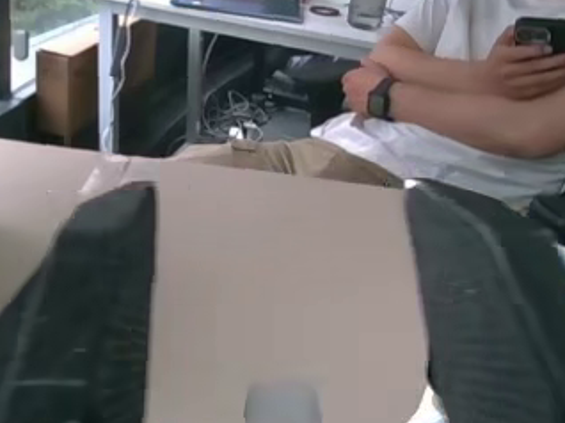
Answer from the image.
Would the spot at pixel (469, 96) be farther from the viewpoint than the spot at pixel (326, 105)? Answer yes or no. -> No.
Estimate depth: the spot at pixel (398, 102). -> 1162 millimeters.
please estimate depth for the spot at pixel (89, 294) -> 70 millimeters.
